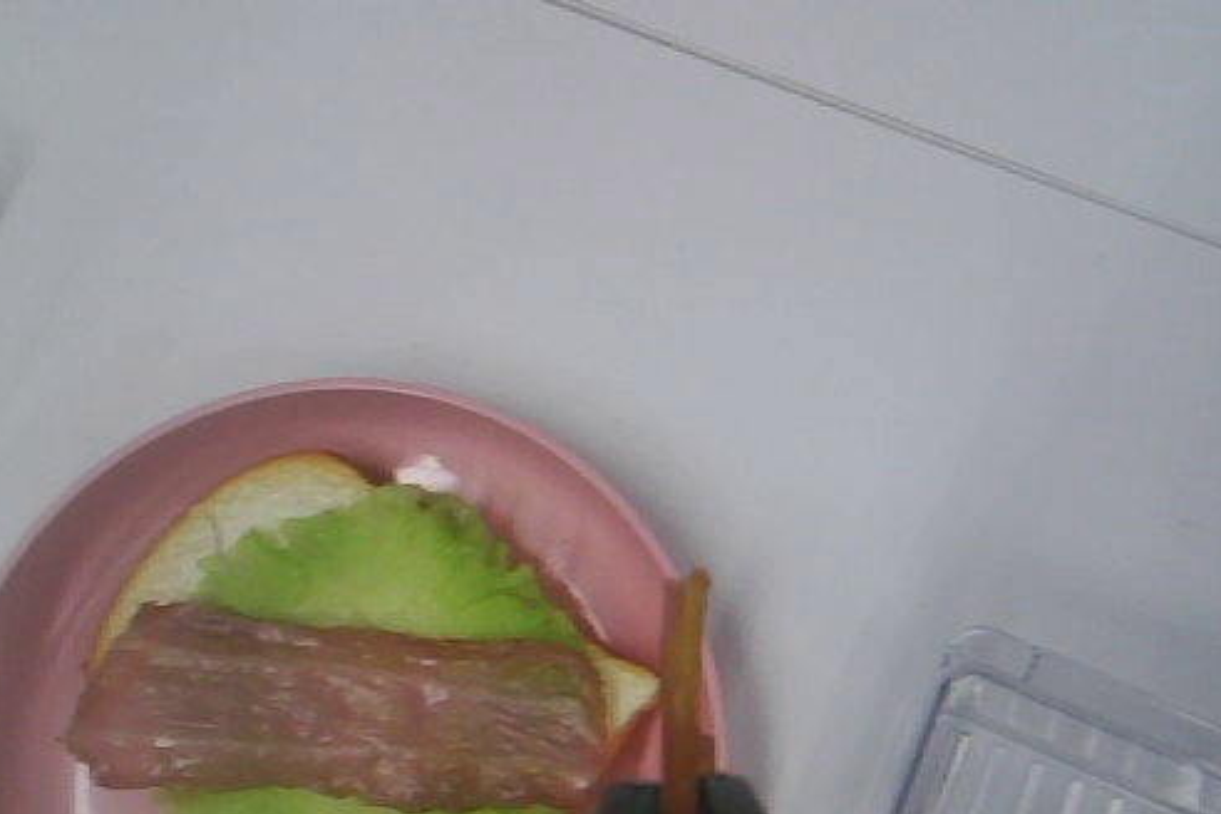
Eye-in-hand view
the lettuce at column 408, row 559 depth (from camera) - 0.330 meters.
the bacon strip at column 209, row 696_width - 0.041 meters.
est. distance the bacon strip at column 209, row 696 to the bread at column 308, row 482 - 0.063 meters.
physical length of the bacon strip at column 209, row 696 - 0.131 meters.
